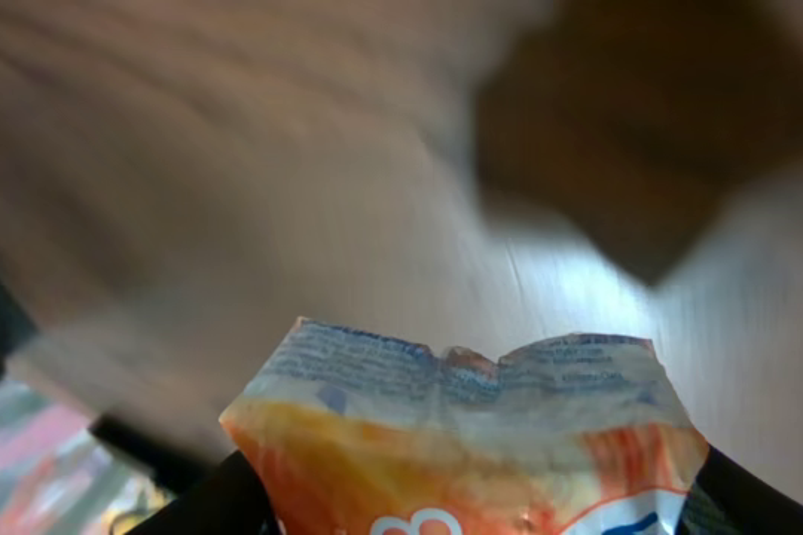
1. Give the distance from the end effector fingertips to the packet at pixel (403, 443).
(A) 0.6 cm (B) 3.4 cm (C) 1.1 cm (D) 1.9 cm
(B) 3.4 cm
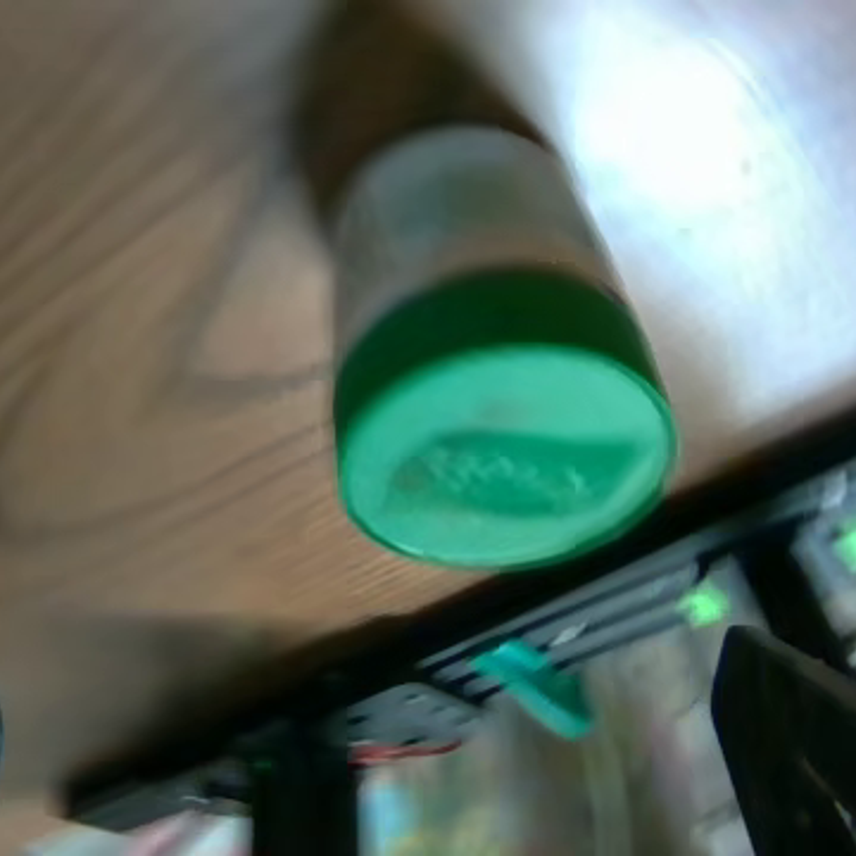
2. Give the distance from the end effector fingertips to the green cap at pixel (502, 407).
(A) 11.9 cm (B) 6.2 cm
(B) 6.2 cm
